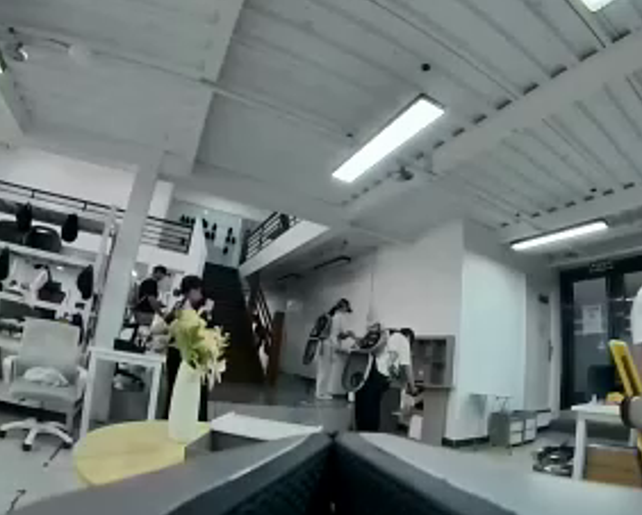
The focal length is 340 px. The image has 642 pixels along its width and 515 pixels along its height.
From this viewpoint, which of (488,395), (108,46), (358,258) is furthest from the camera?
(358,258)

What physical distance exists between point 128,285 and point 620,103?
4.855 metres

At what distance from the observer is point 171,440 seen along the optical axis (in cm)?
78.6

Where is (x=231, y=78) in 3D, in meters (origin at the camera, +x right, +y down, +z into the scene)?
(-0.743, -1.472, 2.618)

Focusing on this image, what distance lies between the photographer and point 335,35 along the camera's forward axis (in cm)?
211.0

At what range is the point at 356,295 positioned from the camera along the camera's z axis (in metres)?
6.007

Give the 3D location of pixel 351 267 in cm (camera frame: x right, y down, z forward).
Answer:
(56.6, 18.8, 630.1)

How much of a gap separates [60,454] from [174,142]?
3180 mm

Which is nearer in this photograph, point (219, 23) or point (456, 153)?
point (219, 23)

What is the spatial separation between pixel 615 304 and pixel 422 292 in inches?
129.25

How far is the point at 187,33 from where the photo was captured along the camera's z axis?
2160mm

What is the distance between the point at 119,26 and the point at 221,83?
0.920 metres

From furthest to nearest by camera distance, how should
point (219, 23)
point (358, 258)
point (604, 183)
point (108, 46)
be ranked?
1. point (358, 258)
2. point (604, 183)
3. point (108, 46)
4. point (219, 23)

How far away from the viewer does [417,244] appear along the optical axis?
5108 mm

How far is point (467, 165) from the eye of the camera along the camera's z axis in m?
3.402

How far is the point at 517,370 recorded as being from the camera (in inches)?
178.83

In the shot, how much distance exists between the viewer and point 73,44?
1.886 m

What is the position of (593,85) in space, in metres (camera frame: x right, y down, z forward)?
(1.855, -1.206, 1.842)

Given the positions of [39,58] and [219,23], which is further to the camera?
[39,58]

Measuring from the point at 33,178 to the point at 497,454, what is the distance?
356.52 inches

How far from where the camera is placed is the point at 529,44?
6.125 feet

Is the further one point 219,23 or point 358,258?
point 358,258

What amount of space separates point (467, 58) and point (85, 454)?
2791 millimetres
